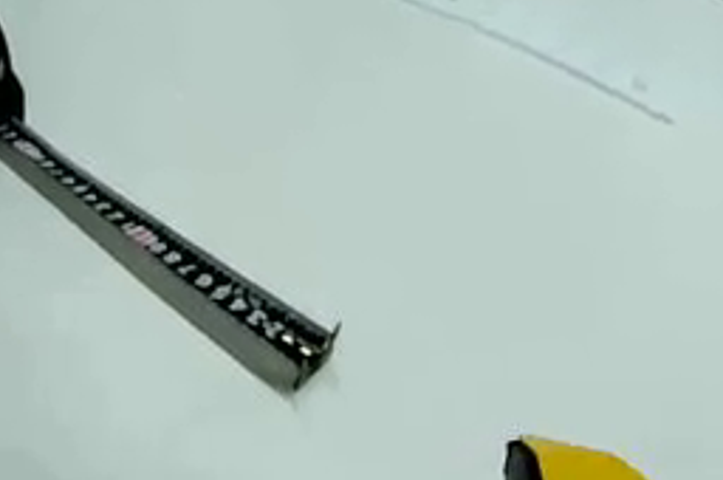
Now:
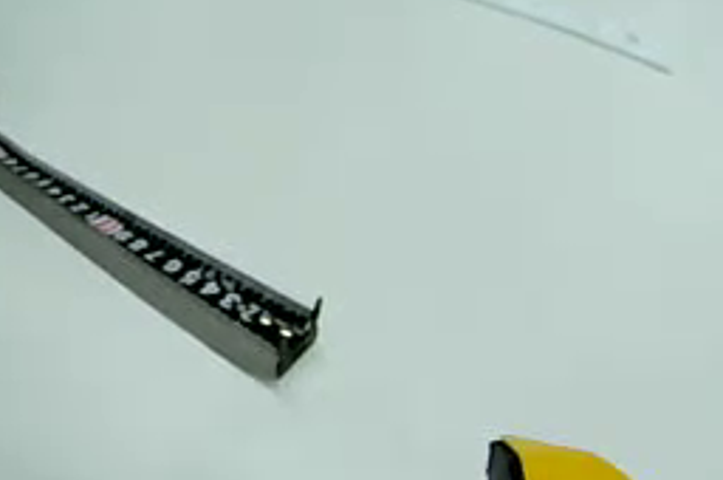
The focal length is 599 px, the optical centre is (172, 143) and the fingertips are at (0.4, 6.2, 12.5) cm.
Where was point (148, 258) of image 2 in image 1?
[180, 271]
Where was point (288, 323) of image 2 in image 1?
[308, 342]
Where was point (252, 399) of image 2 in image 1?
[270, 411]
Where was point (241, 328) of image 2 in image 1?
[265, 344]
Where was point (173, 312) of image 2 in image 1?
[202, 323]
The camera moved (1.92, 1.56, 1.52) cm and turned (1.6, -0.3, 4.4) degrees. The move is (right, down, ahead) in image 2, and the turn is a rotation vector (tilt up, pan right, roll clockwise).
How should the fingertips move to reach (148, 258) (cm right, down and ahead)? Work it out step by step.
In image 1: (180, 271)
Lens distortion: small
With the camera's turn undone = (180, 271) rotated by (-1.6, 0.3, -4.4) degrees = (194, 287)
Parallax in x = 194 - 148 = 46 px
Pixels from centre = 194 - 172 = 22 px
Depth = (focal length * move right - pixels from centre * move ahead) / parallax = (599 * 1.92 - 22 * 1.52) / 46 = (1150.08 - 33.44) / 46 = 1116.64 / 46 = 24.3 cm
Right of the camera = (x - centre x) * depth / focal length = (148 - 172) * 24.3 / 599 = -1.0 cm
Down from the camera = (y - centre y) * depth / focal length = (258 - 143) * 24.3 / 599 = 4.7 cm
Offset = (right, down, depth) - fingertips = (-1.0, 4.7, 24.3) - (0.4, 6.2, 12.5) = (-1.4, -1.5, 11.8) cm
If I closed now, would that point be between the fingertips? no
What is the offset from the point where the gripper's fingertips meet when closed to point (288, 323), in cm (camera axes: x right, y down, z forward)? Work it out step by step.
In image 1: (308, 342)
Lens distortion: too large to triangulate
Depth by eye: about 20.3 cm
Right of the camera: about 4.1 cm
Down from the camera: about 6.4 cm
Offset = (right, down, depth) - fingertips = (4.1, 6.4, 20.3) - (0.4, 6.2, 12.5) = (3.7, 0.2, 7.8) cm
If I closed now, would that point be between the fingertips? no
